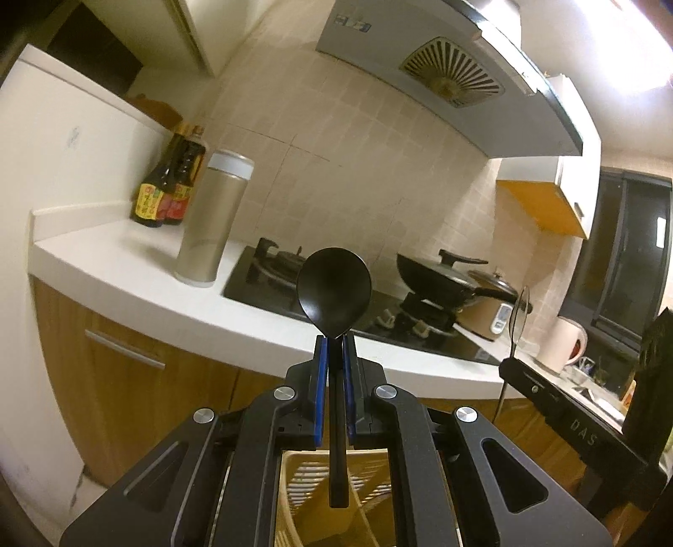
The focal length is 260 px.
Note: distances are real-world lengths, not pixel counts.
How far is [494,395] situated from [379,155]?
0.83 m

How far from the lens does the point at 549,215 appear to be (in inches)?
37.63

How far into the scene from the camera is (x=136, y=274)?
28.4 centimetres

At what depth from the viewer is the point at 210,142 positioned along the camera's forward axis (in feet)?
2.26

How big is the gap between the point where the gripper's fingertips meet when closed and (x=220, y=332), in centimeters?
20.8

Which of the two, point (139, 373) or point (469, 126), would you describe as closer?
point (139, 373)

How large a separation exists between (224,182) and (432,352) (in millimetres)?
488

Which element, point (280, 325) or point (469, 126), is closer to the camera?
point (280, 325)

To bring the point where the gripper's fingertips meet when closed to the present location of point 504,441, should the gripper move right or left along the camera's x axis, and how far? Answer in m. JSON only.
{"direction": "right", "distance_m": 0.048}

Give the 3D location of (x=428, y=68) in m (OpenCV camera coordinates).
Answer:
(0.301, -0.689, 0.595)

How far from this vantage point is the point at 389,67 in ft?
2.19

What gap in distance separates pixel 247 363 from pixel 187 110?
82.4 centimetres

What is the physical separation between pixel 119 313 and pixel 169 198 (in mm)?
409

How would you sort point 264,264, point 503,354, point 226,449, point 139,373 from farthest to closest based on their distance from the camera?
1. point 503,354
2. point 264,264
3. point 139,373
4. point 226,449

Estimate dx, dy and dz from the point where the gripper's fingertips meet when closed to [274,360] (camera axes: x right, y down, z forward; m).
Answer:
(-0.079, 0.068, 0.179)

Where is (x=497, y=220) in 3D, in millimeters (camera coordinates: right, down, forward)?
(785, -284, 1060)

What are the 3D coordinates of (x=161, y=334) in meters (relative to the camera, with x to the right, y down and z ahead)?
(-0.218, 0.069, 0.263)

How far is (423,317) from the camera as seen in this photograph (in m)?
0.72

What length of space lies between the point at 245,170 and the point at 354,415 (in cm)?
35.4

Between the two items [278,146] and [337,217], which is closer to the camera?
[278,146]

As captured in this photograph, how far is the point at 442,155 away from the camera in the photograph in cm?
90.0

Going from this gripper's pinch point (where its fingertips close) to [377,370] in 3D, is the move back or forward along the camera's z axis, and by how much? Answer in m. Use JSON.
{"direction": "back", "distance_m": 0.035}

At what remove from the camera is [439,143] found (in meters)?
0.88

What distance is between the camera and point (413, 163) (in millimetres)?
884

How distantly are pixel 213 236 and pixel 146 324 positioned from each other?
159 millimetres

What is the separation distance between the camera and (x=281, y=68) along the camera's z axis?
0.66 m

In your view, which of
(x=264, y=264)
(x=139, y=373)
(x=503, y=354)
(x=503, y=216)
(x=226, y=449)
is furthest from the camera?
(x=503, y=216)
